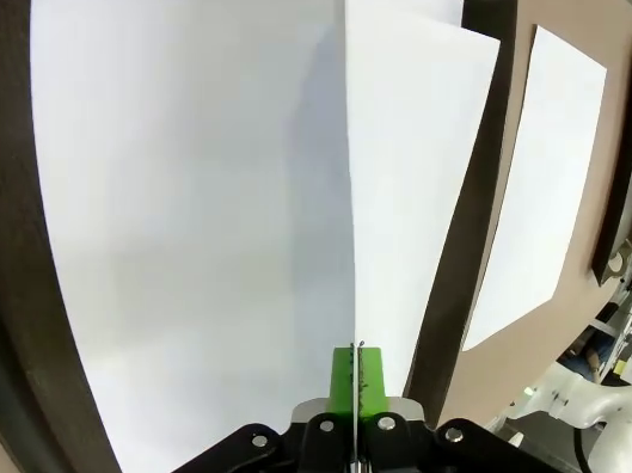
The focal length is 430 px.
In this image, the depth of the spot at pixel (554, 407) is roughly 82 centimetres.
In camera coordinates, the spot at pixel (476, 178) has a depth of 26 centimetres.
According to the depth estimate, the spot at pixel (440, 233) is 27 centimetres from the camera.
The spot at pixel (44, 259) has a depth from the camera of 14 centimetres.
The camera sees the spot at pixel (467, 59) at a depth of 22 centimetres.
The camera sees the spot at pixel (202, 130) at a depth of 16 centimetres.
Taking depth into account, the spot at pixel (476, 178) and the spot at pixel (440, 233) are 4 centimetres apart.
